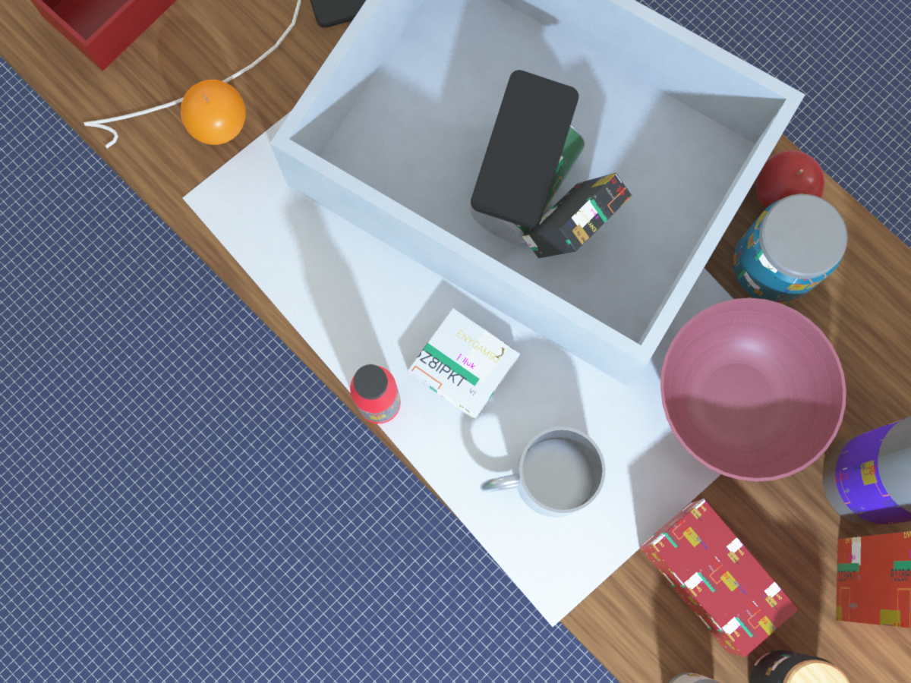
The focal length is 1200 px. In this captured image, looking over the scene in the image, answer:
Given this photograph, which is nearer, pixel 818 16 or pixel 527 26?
pixel 527 26

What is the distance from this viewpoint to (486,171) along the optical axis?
1.14 meters

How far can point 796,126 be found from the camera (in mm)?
2087

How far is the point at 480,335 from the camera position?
3.825ft

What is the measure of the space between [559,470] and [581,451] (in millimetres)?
29

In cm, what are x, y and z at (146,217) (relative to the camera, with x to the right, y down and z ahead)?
(-52.9, -21.3, 205.2)

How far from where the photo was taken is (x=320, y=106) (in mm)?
1139

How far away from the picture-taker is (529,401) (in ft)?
3.87

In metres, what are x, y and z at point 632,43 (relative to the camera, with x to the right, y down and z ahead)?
(0.175, -0.295, 1.184)

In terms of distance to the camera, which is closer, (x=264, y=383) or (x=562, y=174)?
(x=562, y=174)

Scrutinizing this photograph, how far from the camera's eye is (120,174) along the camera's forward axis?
1.23 meters

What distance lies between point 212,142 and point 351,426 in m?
0.85

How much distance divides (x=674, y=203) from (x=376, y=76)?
33.5cm

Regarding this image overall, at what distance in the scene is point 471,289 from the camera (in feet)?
3.88

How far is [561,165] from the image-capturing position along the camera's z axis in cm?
116.7

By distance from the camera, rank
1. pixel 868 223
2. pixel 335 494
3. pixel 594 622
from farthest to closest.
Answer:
pixel 335 494, pixel 868 223, pixel 594 622

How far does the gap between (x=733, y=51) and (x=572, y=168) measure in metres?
1.02
